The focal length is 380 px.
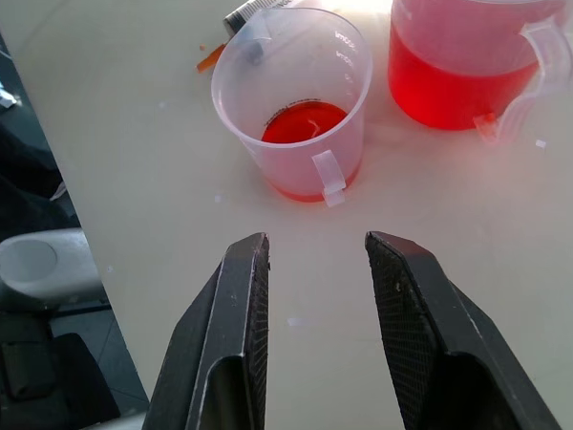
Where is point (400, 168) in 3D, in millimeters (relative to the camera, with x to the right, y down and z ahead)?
(73, -30, 241)

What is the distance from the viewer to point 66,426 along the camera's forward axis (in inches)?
14.13

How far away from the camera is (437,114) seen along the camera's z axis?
229 millimetres

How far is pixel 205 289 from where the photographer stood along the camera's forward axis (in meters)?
0.071

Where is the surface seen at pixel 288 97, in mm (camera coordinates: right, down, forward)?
(2, -74, 238)

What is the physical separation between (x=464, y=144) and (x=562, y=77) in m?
0.084

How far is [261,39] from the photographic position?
0.206 metres

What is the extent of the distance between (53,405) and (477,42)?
45.5cm

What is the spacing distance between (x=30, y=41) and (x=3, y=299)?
10.10 inches

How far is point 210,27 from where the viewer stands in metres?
0.298

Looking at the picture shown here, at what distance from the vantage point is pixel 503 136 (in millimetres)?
231

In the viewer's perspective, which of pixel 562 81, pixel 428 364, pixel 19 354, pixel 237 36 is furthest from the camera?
pixel 19 354

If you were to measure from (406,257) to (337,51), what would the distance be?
0.162 metres

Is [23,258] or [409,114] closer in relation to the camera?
[409,114]

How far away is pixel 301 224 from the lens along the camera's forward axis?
0.240 meters

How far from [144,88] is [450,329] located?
0.968ft

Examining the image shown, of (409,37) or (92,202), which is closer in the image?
(409,37)

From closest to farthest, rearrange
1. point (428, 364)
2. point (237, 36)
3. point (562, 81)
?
point (428, 364), point (562, 81), point (237, 36)

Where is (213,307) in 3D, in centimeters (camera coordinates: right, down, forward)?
(-1.3, 1.6, 6.6)

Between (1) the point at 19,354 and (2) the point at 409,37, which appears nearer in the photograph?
(2) the point at 409,37

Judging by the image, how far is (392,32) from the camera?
21.4cm

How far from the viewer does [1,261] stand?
1.255 ft

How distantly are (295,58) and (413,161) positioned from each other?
0.098 metres
